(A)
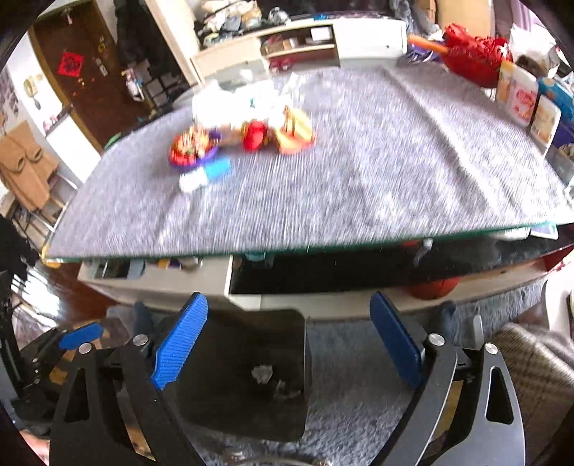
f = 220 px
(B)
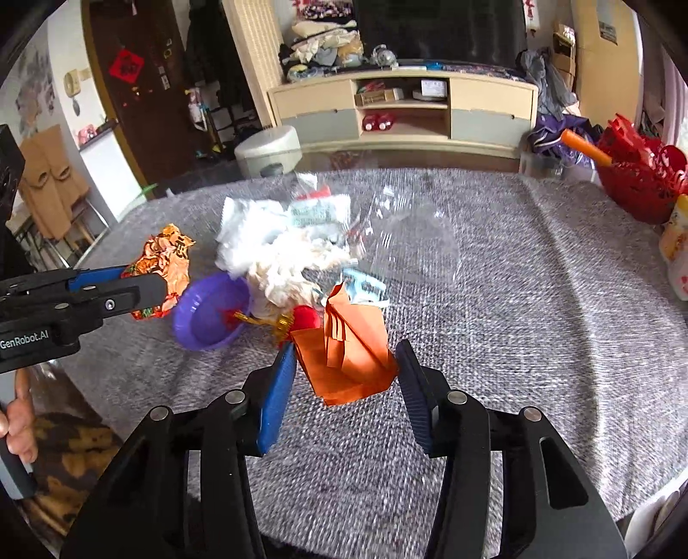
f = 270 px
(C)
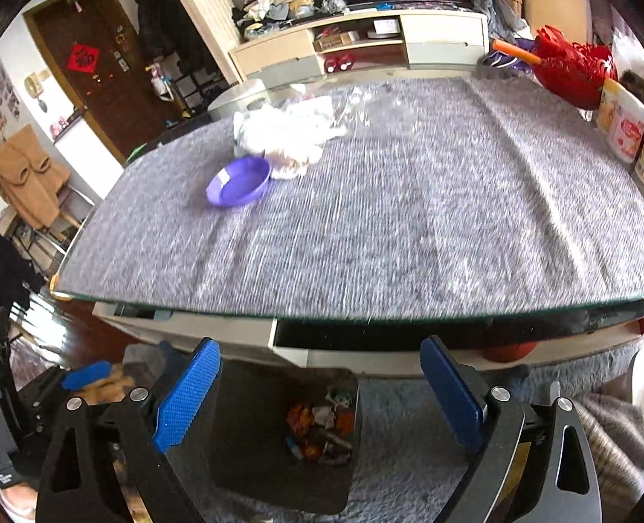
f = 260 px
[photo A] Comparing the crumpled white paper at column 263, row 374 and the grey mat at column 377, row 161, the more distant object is the crumpled white paper.
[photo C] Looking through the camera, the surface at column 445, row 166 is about 215 mm away.
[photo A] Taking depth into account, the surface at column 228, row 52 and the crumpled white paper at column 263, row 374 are 1731 mm apart.
